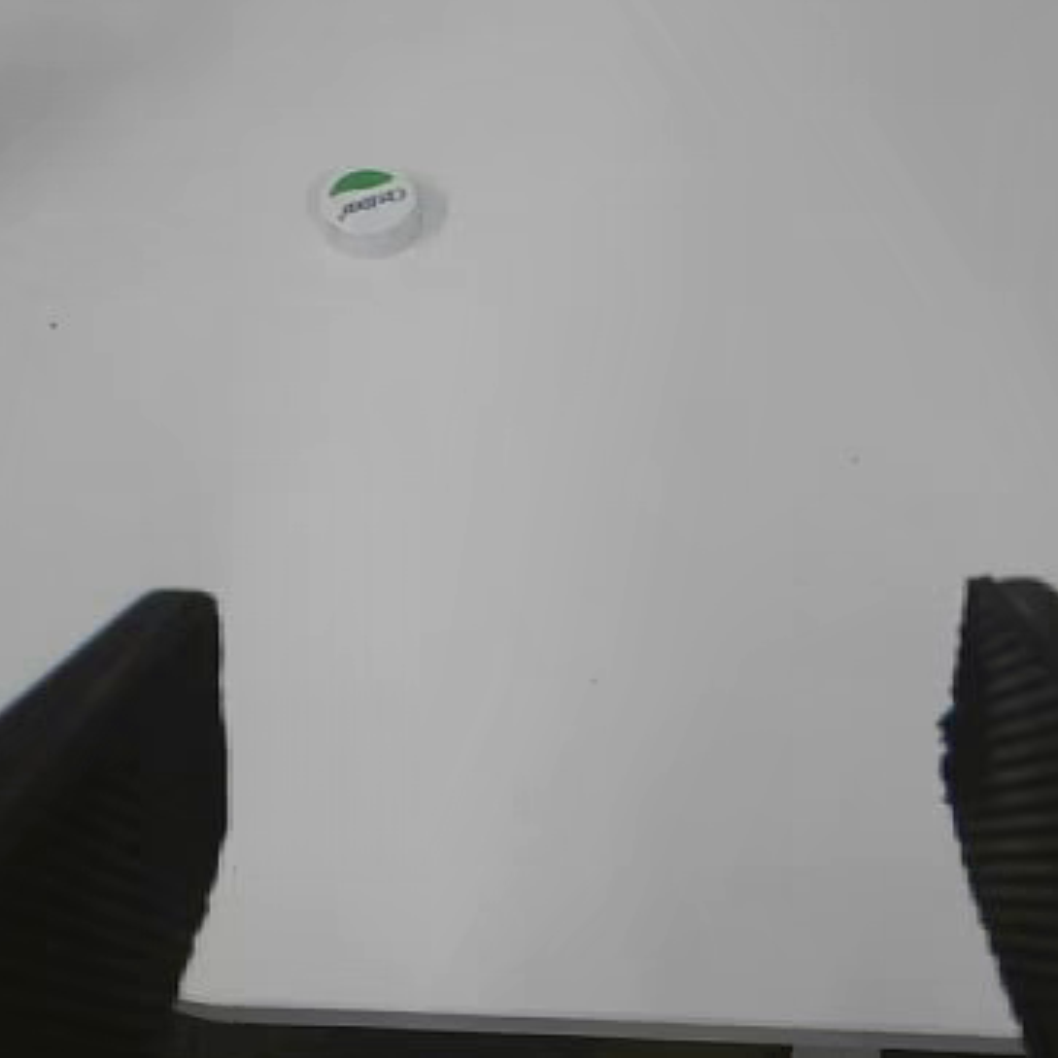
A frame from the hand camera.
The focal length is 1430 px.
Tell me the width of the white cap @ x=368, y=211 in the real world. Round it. 3 centimetres
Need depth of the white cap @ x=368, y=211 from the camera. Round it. 45 centimetres
